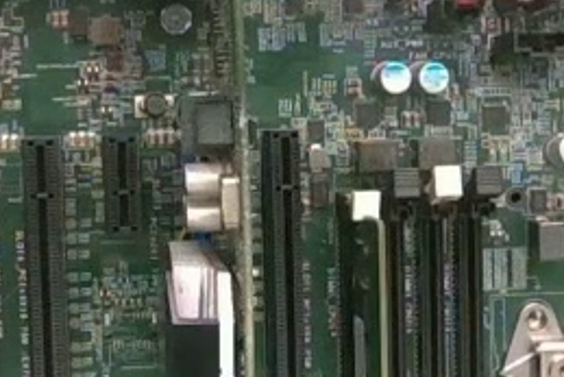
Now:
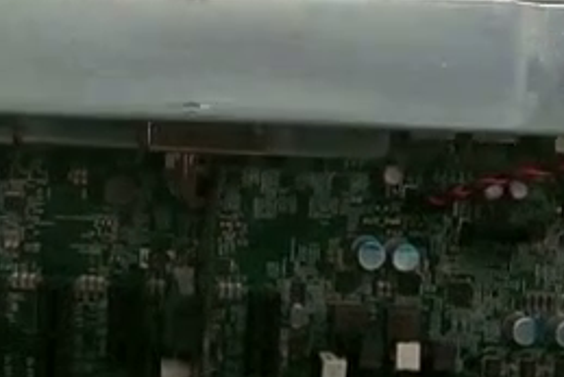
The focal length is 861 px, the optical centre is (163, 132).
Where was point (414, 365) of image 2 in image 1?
[456, 189]
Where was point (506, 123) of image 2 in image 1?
moved
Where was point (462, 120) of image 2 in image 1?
moved
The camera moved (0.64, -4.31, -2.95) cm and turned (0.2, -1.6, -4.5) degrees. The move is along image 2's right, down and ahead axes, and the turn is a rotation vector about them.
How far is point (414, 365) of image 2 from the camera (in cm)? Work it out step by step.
In image 1: (456, 189)
Lens distortion: small
With the camera's turn undone = (456, 189) rotated by (-0.2, 1.6, 4.5) degrees = (478, 217)
Parallax in y = 217 - 365 = -148 px
Pixels from centre = 217 - 132 = 85 px
Depth = (focal length * move down - pixels from centre * move ahead) / parallax = (861 * (-4.31) - 85 * (-2.95)) / (-148) = (-3710.91 - (-250.75)) / (-148) = -3460.16 / (-148) = 23.4 cm
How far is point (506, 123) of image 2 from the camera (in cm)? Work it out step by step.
In image 1: it moved, so can't triangulate
Depth by eye ≈ 10.2 cm
